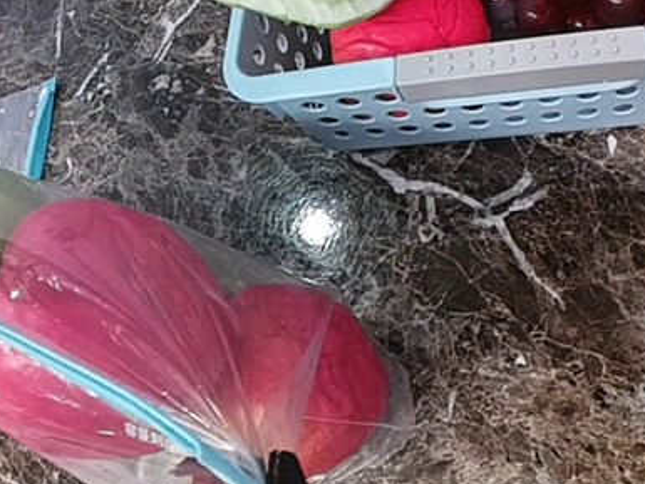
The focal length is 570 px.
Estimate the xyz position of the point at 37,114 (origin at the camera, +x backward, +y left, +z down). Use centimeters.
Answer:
(-36.6, 20.2, -8.8)

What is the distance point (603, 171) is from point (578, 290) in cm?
5.0

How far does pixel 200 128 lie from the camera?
30.8 centimetres

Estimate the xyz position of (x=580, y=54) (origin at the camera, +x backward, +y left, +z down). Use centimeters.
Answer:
(-14.8, -7.5, -5.2)

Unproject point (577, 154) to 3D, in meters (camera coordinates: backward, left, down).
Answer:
(-0.224, -0.108, -0.034)

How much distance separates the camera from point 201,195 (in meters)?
0.296

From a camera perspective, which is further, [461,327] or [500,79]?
[461,327]

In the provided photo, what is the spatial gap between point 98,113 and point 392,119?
0.217m

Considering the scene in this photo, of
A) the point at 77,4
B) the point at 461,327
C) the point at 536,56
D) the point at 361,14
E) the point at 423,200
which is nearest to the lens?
the point at 536,56

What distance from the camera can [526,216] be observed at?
227 mm

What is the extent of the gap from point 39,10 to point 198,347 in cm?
42.9

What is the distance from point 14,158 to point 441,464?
1.120 feet

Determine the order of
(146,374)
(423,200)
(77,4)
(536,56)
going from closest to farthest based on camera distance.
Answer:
1. (146,374)
2. (536,56)
3. (423,200)
4. (77,4)

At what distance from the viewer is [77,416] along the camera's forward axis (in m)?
0.123

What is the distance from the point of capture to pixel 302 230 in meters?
0.266

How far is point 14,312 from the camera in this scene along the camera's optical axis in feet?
0.393

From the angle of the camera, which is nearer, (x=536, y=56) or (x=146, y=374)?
(x=146, y=374)

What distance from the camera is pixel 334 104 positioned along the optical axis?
212 millimetres

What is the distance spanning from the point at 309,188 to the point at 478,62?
0.125 meters

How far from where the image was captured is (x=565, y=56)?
0.492 feet

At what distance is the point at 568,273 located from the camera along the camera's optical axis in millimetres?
214

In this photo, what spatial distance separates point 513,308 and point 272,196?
12.6 cm

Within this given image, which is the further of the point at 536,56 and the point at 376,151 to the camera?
the point at 376,151
